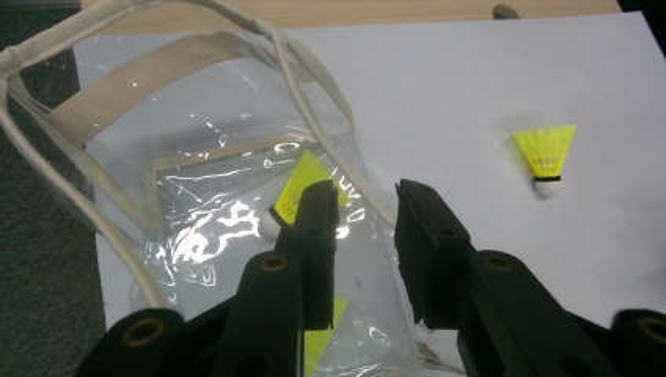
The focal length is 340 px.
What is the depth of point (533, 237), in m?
0.39
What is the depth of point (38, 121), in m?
0.20
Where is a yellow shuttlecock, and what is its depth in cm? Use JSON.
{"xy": [544, 143], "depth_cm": 37.4}
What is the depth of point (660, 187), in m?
0.46
